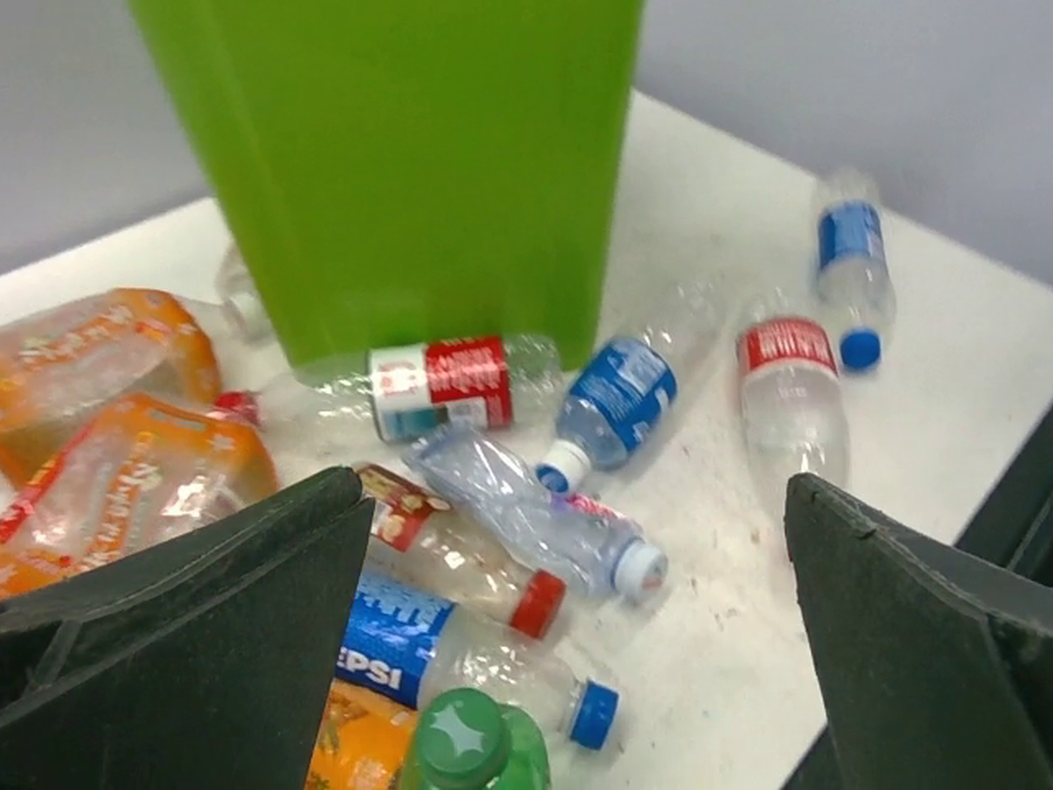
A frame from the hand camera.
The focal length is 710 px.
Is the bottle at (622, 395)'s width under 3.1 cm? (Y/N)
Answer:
N
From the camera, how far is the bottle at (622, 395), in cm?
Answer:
46.5 cm
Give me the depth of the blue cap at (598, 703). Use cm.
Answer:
35.4 cm
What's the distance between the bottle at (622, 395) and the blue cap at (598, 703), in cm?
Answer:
19.1 cm
